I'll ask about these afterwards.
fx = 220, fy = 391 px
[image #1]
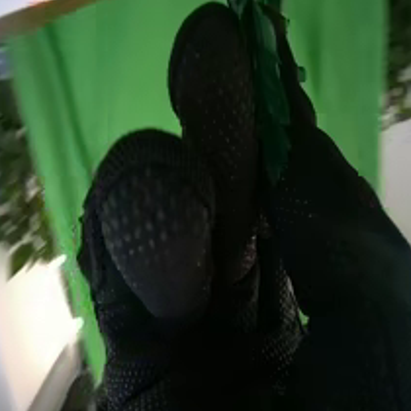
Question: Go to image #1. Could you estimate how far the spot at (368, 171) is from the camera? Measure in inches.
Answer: 47.1

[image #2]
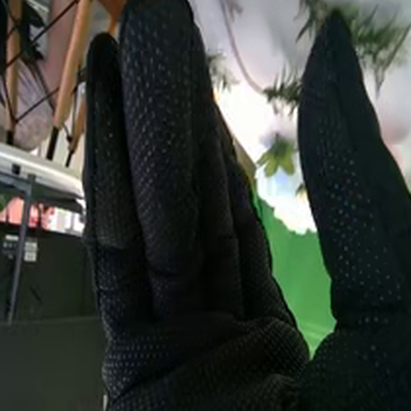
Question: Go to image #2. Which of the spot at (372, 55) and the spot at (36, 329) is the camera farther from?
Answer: spot at (36, 329)

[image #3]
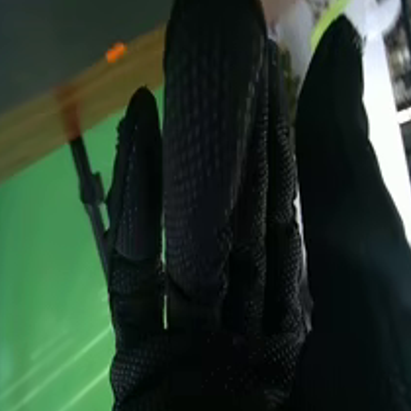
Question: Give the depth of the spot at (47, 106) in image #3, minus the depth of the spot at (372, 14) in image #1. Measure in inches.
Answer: -32.0

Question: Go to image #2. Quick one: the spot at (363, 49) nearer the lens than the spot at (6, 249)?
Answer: Yes.

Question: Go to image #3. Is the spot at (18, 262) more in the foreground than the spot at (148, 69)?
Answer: No.

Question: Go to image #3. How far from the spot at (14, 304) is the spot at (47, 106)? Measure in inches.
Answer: 43.0

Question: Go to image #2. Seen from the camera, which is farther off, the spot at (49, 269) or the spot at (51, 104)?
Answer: spot at (51, 104)

